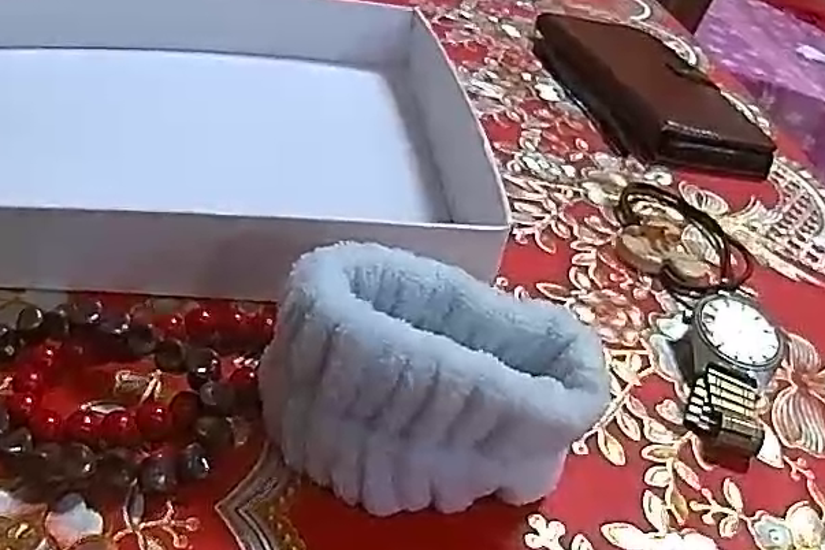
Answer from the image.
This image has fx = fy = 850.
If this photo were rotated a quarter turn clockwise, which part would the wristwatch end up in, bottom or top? bottom
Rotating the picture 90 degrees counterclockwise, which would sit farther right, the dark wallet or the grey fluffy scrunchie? the grey fluffy scrunchie
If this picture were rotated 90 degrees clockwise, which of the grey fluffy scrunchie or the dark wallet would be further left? the grey fluffy scrunchie
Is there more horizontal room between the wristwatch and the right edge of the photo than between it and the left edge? no
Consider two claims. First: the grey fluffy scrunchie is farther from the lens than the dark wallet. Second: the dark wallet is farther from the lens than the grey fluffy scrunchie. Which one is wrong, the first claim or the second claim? the first claim
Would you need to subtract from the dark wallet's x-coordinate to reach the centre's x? yes
